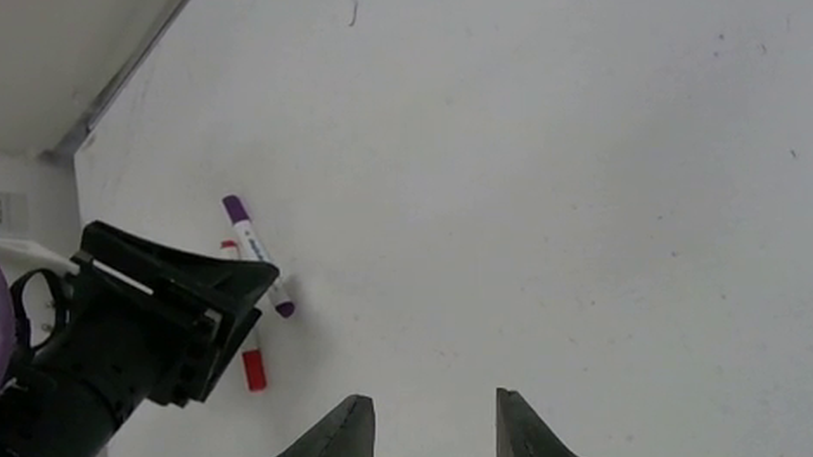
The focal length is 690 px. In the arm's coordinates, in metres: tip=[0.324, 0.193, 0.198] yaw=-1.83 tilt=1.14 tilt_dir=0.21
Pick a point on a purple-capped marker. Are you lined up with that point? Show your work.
Purple-capped marker: pixel (241, 227)
Going straight down, the gripper lands at: (748, 385)
Error right in the picture ≈ -0.372 m
Error up in the picture ≈ 0.116 m
Picture right, in the arm's axes = (cos(yaw), sin(yaw)) = (cos(-1.83), sin(-1.83)) = (-0.256, -0.967)
Picture up, in the arm's axes = (-sin(yaw), cos(yaw)) = (0.967, -0.256)
Move = error right × picture right + error up × picture up = -0.372 × (-0.256, -0.967) + 0.116 × (0.967, -0.256) = (0.207, 0.330) m
Goal = tip + move = (0.324, 0.193) + (0.207, 0.330) = (0.531, 0.523) m
Length of the move = √(0.207² + 0.330²) = 0.390 m
Lined up (within 0.02 m)? 0.390 ≥ 0.02, so no
